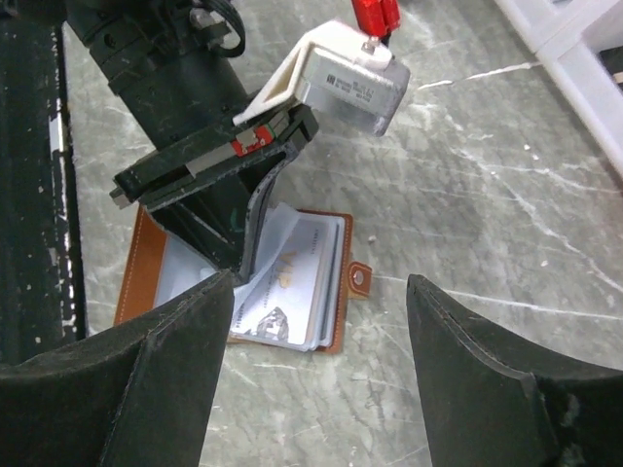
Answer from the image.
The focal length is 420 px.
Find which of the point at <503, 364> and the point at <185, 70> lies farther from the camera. point at <185, 70>
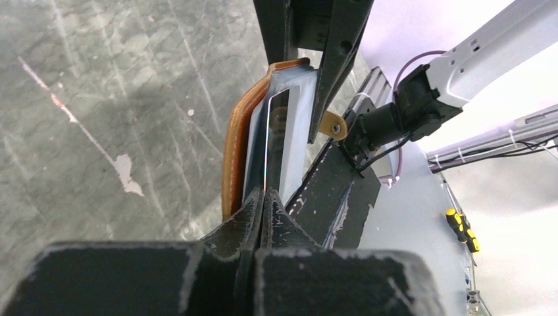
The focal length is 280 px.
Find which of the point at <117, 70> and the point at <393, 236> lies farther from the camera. point at <393, 236>
